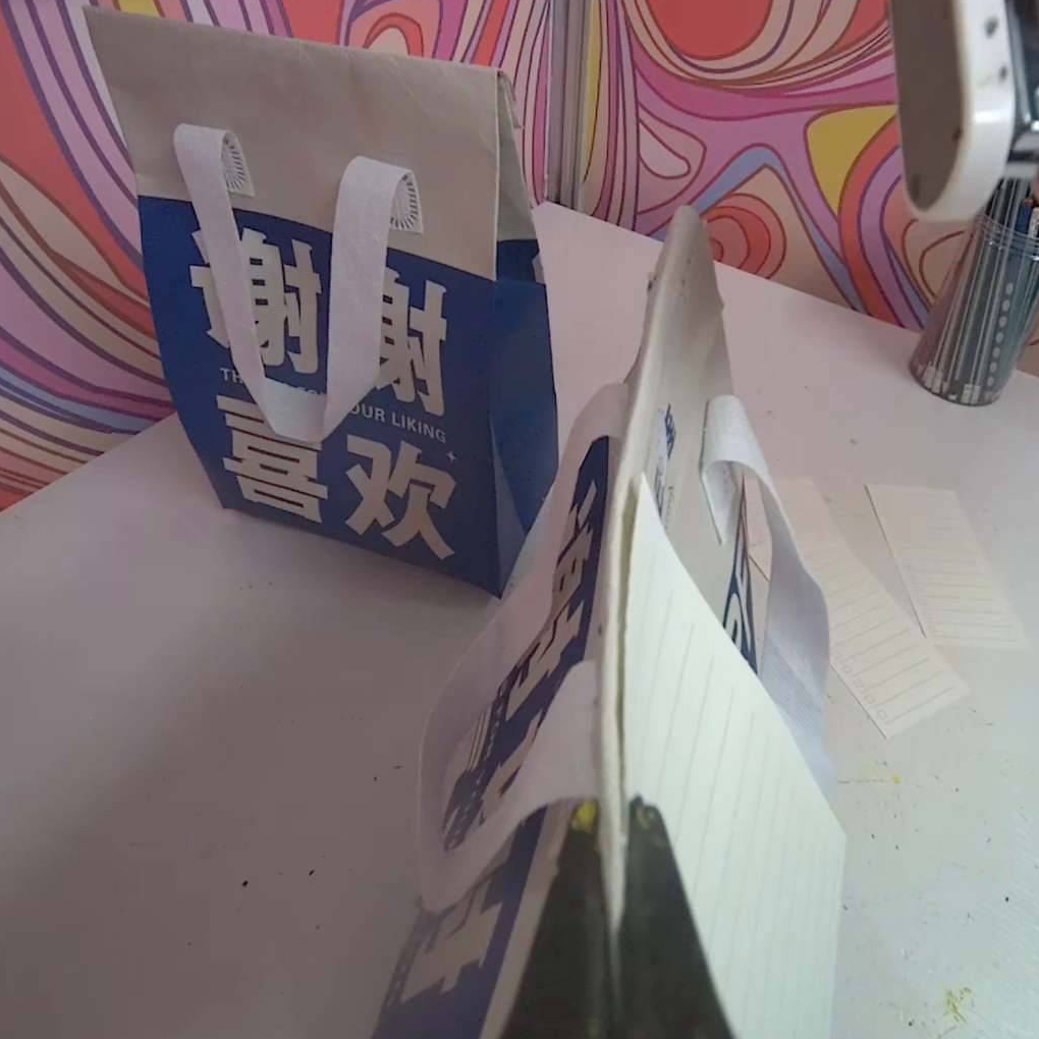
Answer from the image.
[request] How far is it from the lined white receipt near column 950, row 584 over to the bag near column 346, row 291? No need to be exact.
[reply] About 0.42 metres.
[request] What does the bag near column 346, row 291 measure across? No need to be exact.
[reply] Something like 0.21 metres.
[request] Length of the lined white receipt near column 950, row 584 (longest side)? No need to be exact.
[reply] 0.13 metres end to end.
[request] In this picture, how far from the camera is the bag near column 346, row 291? No need to be exact.
[reply] Estimated at 0.30 metres.
